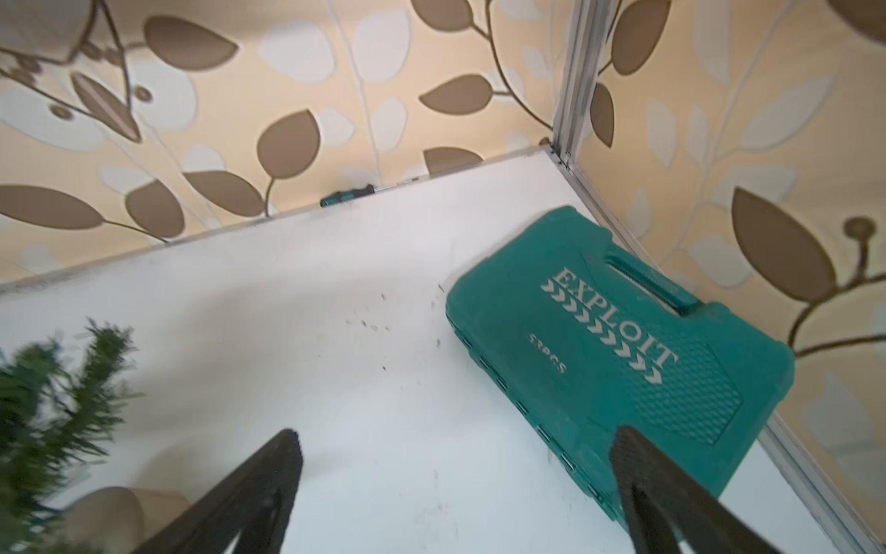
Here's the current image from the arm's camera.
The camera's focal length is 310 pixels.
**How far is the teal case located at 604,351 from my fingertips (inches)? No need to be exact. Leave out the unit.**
9

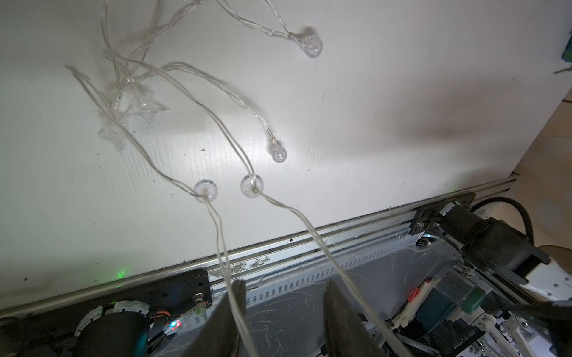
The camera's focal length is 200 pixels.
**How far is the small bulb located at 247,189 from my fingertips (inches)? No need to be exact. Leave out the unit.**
6

